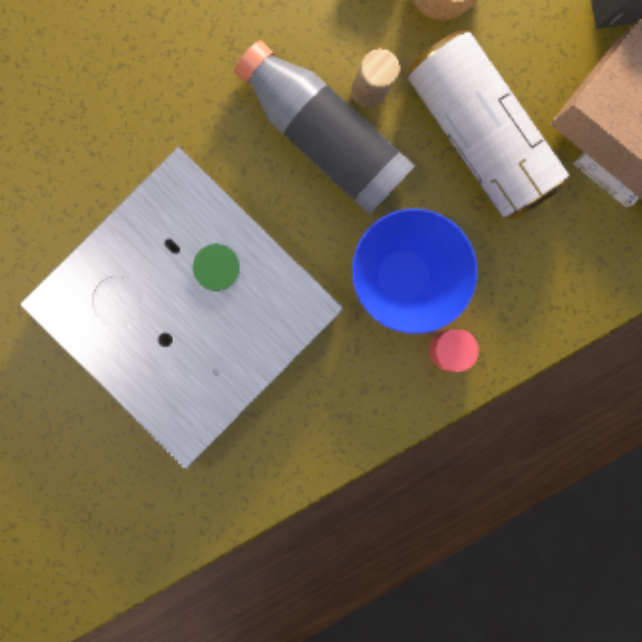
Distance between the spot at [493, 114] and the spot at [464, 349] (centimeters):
16.7
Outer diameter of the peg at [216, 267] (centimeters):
3.3
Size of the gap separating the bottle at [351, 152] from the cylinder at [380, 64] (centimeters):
1.3
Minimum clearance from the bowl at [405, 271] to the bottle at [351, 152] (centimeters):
1.1
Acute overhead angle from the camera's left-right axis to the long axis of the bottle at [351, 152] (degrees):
43
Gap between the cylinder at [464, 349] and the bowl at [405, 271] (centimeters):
1.6
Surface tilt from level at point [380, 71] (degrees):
0
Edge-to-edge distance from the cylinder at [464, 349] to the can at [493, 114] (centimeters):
8.7
